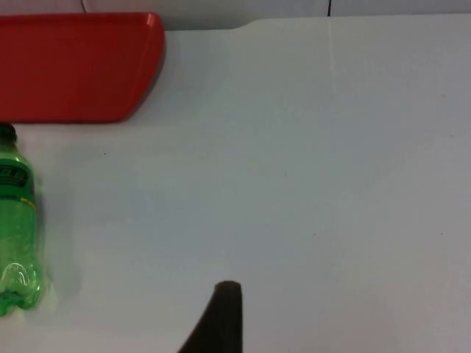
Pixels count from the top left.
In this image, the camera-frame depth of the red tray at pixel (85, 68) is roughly 66.4 cm.
